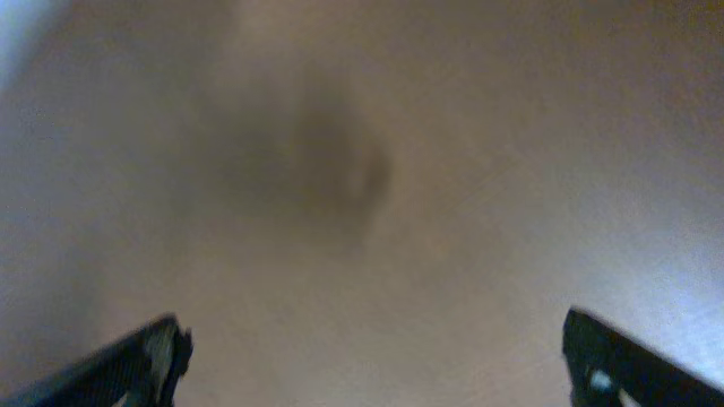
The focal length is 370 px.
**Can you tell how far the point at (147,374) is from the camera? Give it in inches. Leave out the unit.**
3.1

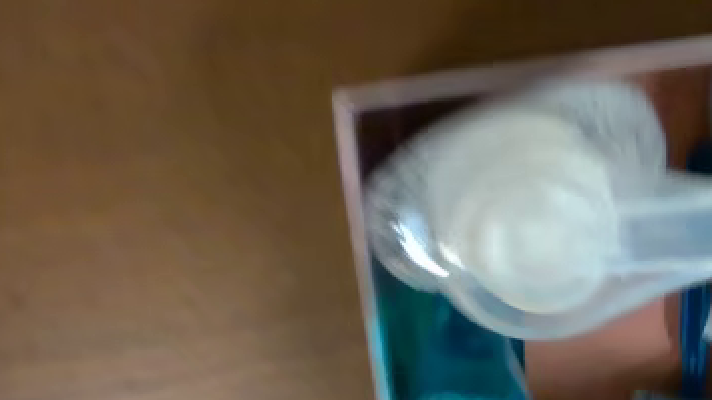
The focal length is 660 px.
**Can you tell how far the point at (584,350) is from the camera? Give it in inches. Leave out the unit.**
10.7

